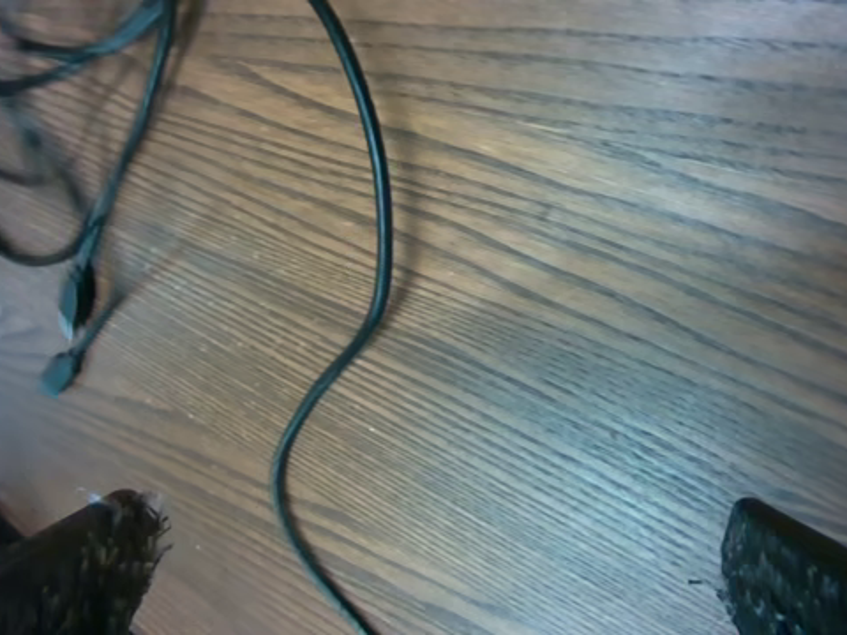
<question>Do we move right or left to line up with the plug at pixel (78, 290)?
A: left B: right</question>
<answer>A</answer>
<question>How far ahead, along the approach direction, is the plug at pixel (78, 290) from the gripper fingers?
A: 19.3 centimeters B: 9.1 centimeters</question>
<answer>A</answer>
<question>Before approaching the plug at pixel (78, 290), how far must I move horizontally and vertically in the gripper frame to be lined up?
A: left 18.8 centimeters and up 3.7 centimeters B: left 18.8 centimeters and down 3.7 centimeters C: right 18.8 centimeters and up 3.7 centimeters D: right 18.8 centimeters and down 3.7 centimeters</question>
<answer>B</answer>
